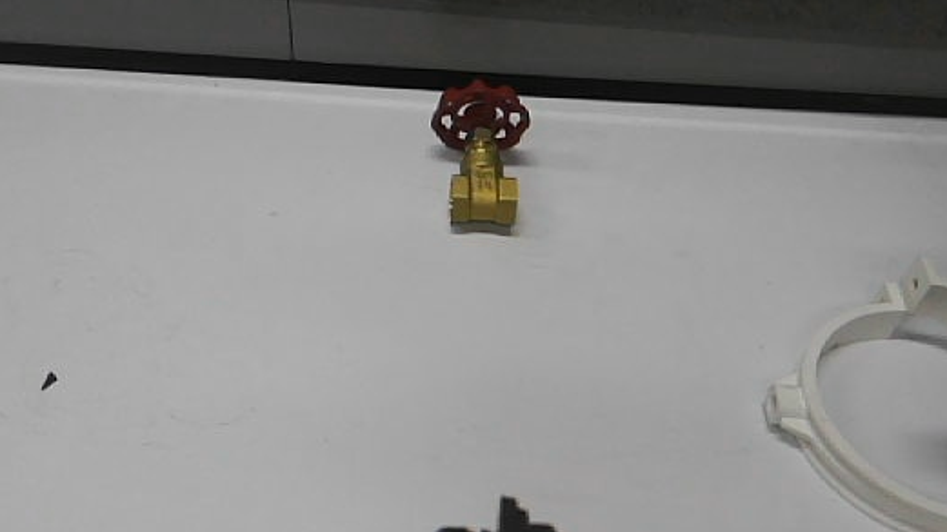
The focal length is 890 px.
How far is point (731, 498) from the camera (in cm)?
37.6
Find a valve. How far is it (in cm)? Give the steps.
Location: (480, 120)
Endpoints: (476, 219), (482, 80)
Size in pixels = sqrt((482 - 476)^2 + (219 - 80)^2) = 139 px
Physical size: about 7.5 cm
Distance from the camera = focal length * physical size / size in pixels = 890 * 7.5 / 139 = 48.0 cm
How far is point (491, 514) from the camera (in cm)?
36.0
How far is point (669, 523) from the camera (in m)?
0.36
